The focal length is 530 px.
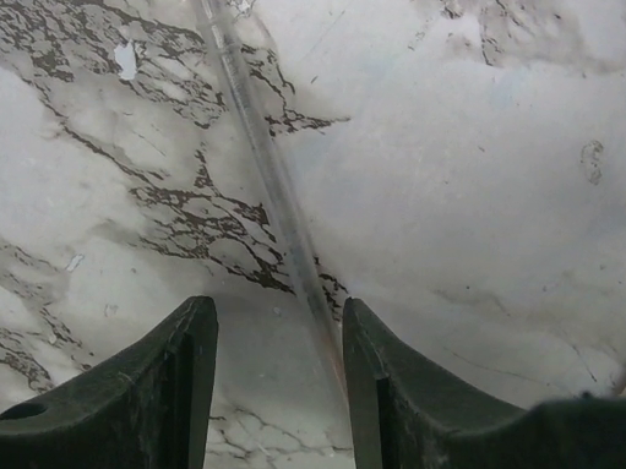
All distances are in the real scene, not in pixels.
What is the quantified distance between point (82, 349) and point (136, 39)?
0.090 meters

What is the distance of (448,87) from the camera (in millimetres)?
140

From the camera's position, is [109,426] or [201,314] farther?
[201,314]

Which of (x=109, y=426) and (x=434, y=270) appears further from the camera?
(x=434, y=270)

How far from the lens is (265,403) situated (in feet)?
0.541

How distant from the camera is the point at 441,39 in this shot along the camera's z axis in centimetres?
13.6

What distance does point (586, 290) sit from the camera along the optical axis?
16.1cm

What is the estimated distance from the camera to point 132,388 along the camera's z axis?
81 millimetres

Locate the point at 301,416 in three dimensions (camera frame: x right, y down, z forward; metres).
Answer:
(-0.004, 0.058, 0.167)

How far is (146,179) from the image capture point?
14.2cm

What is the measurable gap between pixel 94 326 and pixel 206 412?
0.050 meters

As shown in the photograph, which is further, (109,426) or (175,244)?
(175,244)

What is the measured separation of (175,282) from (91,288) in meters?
0.024

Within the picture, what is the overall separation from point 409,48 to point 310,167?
3.9cm

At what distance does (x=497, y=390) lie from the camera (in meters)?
0.169

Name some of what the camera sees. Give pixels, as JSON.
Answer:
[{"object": "thin clear dropper", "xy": [256, 140]}]

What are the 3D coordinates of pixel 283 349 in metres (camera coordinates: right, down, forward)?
(-0.009, 0.035, 0.160)

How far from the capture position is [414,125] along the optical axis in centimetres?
14.2
